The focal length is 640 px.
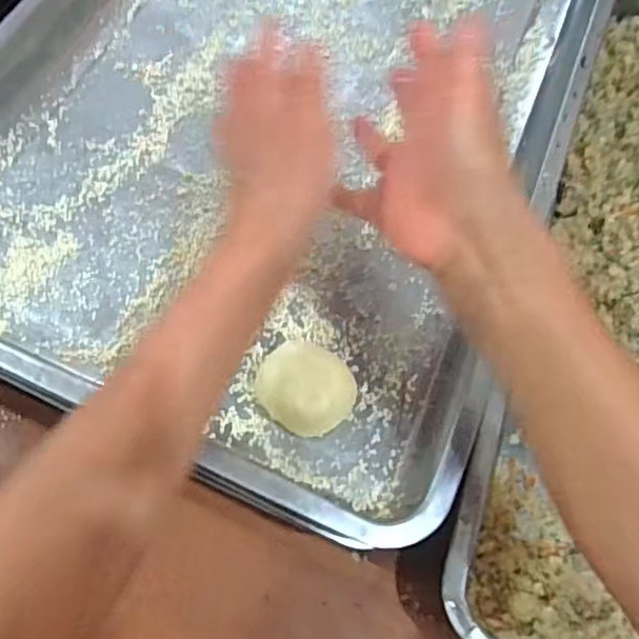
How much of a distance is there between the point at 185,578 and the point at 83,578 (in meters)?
0.163

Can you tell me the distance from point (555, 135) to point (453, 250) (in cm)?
19.7

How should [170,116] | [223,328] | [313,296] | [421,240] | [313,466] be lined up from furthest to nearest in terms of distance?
[170,116] → [313,296] → [313,466] → [421,240] → [223,328]

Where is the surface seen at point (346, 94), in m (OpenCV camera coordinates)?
(0.019, -0.175, 0.504)

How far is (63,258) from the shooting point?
406 millimetres

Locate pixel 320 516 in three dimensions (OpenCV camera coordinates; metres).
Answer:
(-0.001, 0.097, 0.315)

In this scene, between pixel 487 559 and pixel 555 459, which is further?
pixel 487 559

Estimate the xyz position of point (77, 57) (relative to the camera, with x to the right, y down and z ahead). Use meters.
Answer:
(-0.192, -0.207, 0.487)

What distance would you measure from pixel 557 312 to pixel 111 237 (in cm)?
28.3

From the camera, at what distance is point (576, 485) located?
27.4 cm

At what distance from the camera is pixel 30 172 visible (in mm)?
434

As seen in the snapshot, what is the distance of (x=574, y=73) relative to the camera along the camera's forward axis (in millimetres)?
470

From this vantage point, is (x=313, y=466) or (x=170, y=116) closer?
(x=313, y=466)

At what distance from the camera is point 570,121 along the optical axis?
1.469ft

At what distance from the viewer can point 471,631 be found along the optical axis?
1.156 ft

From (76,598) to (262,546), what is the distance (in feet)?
0.601

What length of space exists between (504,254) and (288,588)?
0.244 metres

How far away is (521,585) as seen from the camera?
395 millimetres

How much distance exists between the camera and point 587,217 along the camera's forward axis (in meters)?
0.497

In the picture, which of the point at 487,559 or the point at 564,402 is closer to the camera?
the point at 564,402

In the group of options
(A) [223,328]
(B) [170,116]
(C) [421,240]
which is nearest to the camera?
(A) [223,328]

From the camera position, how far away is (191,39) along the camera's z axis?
20.32 inches

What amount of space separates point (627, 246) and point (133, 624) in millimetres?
408
